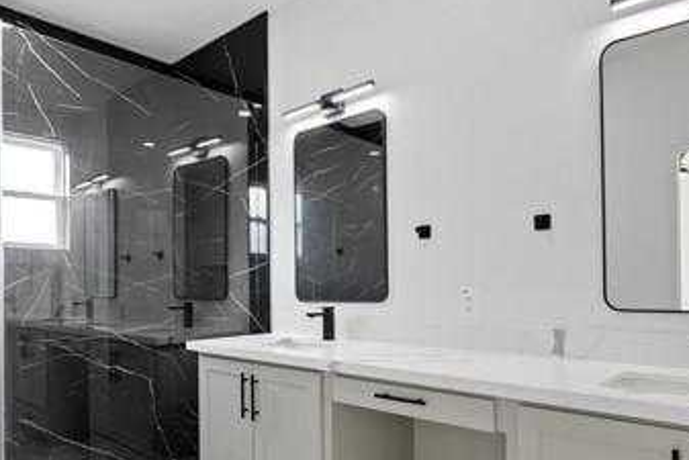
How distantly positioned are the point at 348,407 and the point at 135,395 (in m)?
1.53

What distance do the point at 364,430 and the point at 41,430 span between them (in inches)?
66.0

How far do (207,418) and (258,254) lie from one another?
3.12 ft

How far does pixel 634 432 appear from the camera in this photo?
112 centimetres

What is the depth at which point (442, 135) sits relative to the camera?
83.5 inches

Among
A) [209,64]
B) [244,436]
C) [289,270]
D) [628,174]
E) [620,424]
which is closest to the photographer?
[620,424]

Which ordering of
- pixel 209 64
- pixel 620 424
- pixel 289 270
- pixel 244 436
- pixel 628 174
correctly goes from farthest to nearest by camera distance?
pixel 209 64, pixel 289 270, pixel 244 436, pixel 628 174, pixel 620 424

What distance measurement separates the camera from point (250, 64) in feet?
9.72

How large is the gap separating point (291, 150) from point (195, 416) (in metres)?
1.60

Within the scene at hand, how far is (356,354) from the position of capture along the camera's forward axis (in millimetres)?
1830

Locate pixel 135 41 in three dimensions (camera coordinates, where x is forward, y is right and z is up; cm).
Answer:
(315, -126, 112)

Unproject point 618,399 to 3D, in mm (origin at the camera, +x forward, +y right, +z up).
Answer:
(1115, 620, -389)

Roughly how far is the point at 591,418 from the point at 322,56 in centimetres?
207

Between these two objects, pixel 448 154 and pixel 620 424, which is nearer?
pixel 620 424

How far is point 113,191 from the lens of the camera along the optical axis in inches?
108

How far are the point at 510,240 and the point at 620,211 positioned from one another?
37 cm

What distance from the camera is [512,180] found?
6.26ft

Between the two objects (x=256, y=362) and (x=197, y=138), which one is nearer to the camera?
(x=256, y=362)

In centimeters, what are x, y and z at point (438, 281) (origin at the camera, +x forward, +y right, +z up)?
(207, 39, -22)

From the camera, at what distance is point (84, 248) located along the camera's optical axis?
8.51ft

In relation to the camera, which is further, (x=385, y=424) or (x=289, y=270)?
(x=289, y=270)

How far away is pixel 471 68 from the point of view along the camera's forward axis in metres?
2.06

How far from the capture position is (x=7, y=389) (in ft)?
7.30
